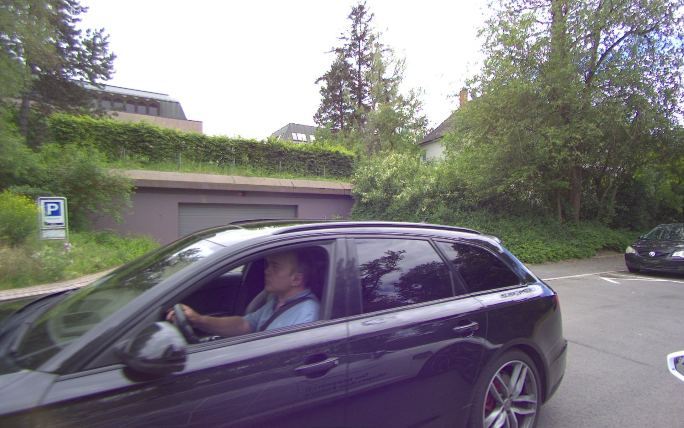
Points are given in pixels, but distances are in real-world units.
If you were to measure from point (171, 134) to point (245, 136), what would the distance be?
3.43m

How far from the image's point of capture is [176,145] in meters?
16.6

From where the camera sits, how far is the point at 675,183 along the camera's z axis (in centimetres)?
1616

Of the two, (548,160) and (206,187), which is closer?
(548,160)

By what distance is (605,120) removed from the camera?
11.5 m

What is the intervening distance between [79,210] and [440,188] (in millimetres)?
13512

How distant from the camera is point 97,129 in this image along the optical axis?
14.8 meters

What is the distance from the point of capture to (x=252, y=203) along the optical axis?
17.2 meters

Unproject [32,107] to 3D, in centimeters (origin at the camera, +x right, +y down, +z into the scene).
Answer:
(-1628, -549, 1831)

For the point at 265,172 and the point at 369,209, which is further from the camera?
the point at 265,172

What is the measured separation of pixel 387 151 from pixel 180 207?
1185cm

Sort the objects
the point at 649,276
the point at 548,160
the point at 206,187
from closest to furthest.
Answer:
the point at 649,276 < the point at 548,160 < the point at 206,187

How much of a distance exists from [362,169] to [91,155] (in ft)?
37.2

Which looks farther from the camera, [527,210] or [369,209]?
[369,209]

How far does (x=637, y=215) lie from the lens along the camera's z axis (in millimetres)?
15495

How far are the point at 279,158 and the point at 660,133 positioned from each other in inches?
685

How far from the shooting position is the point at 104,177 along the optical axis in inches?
431

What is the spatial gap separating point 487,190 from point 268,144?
36.6ft

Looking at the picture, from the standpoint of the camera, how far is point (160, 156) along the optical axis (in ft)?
53.3

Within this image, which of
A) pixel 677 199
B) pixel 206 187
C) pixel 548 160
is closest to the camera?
pixel 548 160

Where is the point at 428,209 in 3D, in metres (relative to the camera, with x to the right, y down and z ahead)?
(3.47, -0.29, 14.57)

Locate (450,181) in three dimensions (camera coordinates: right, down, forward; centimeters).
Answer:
(455, -143, 1506)

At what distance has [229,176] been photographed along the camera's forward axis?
16331 mm
